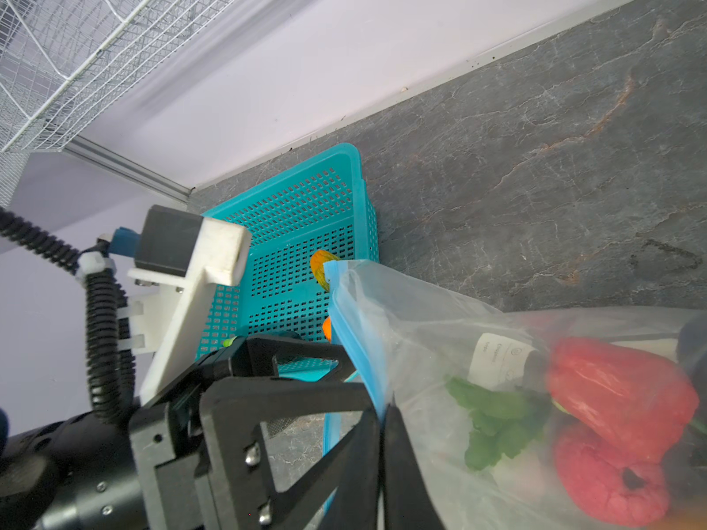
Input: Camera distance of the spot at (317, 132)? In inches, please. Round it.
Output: It's about 23 in away.
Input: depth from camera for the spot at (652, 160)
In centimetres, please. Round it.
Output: 27 cm or so.
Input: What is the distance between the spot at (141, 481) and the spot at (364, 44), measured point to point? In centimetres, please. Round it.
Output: Roughly 51 cm.
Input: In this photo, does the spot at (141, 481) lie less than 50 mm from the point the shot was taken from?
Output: no
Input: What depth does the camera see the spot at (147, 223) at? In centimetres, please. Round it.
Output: Roughly 15 cm.
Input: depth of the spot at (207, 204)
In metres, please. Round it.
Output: That's 0.75 m.
